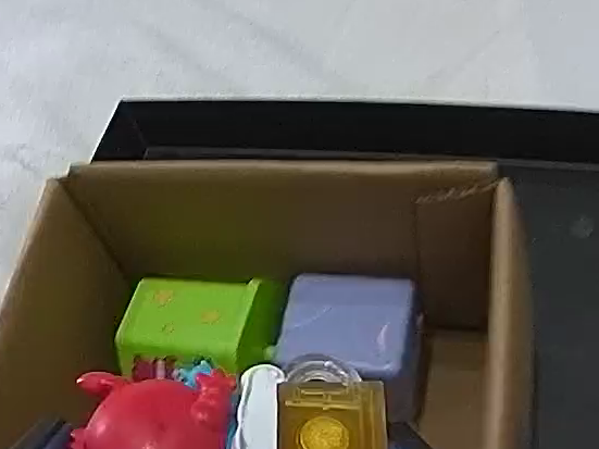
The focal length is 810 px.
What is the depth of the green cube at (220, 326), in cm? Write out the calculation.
Real size ≈ 5.4 cm
Edges: (119, 325), (279, 327)
Size in the image = √((279 - 119)² + (327 - 325)²) = 160 px
Depth = focal length × real size / size in the image = 810 × 5.4 / 160 = 27.3 cm
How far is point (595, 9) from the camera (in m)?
0.38
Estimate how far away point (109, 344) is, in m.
0.29
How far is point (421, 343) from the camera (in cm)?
28.1
